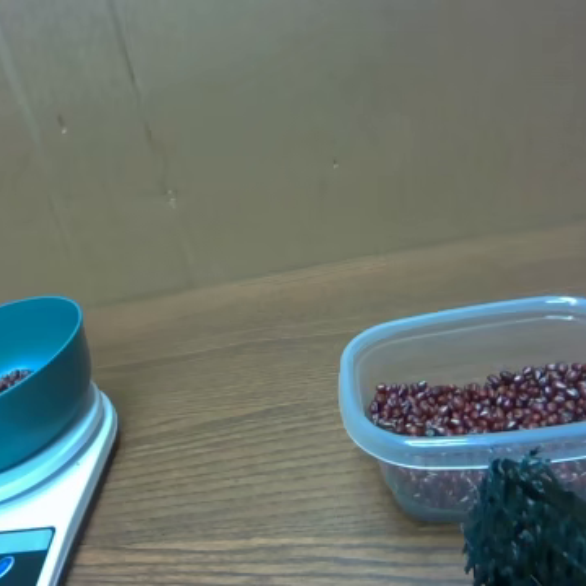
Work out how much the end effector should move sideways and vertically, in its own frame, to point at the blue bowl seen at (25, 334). Left: 0.179 metres and down: 0.158 metres.
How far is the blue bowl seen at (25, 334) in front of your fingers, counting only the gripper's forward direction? 0.334 metres.
